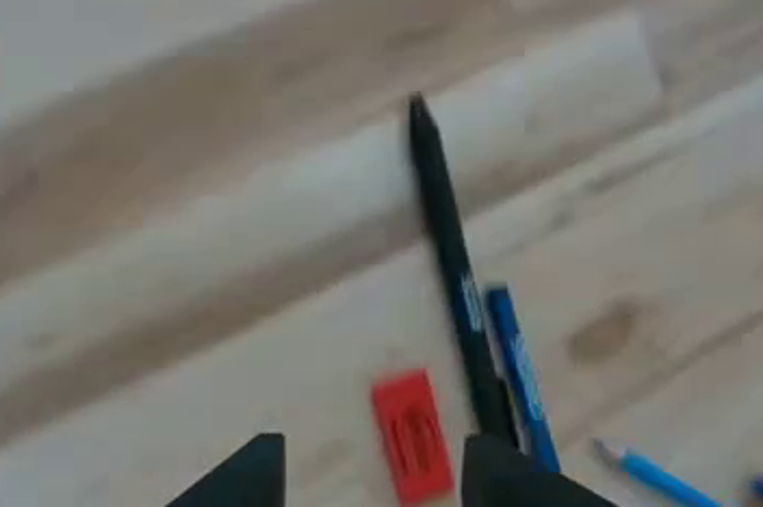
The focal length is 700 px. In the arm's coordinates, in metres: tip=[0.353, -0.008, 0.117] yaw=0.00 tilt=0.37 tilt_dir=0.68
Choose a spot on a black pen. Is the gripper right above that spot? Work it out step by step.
Black pen: pixel (425, 137)
Spot straight below the gripper: (242, 363)
Gap right in the picture ≈ 0.062 m
Gap up in the picture ≈ 0.074 m
Picture right, in the arm's axes = (cos(yaw), sin(yaw)) = (cos(0.00), sin(0.00)) = (1.000, 0.000)
Picture up, in the arm's axes = (-sin(yaw), cos(yaw)) = (0.000, 1.000)
Move = gap right × picture right + gap up × picture up = 0.062 × (1.000, 0.000) + 0.074 × (0.000, 1.000) = (0.062, 0.074) m
Goal = tip + move = (0.353, -0.008) + (0.062, 0.074) = (0.415, 0.066) m
Length of the move = √(0.062² + 0.074²) = 0.097 m
Lined up (within 0.02 m)? 0.097 ≥ 0.02, so no
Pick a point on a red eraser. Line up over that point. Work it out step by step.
Red eraser: pixel (406, 406)
Spot straight below the gripper: (242, 363)
Gap right in the picture ≈ 0.057 m
Gap up in the picture ≈ -0.017 m
Picture right, in the arm's axes = (cos(yaw), sin(yaw)) = (cos(0.00), sin(0.00)) = (1.000, 0.000)
Picture up, in the arm's axes = (-sin(yaw), cos(yaw)) = (0.000, 1.000)
Move = gap right × picture right + gap up × picture up = 0.057 × (1.000, 0.000) + (-0.017) × (0.000, 1.000) = (0.057, -0.017) m
Goal = tip + move = (0.353, -0.008) + (0.057, -0.017) = (0.410, -0.025) m
Length of the move = √(0.057² + (-0.017)²) = 0.059 m
Lined up to begin with (within 0.02 m)? 0.059 ≥ 0.02, so no
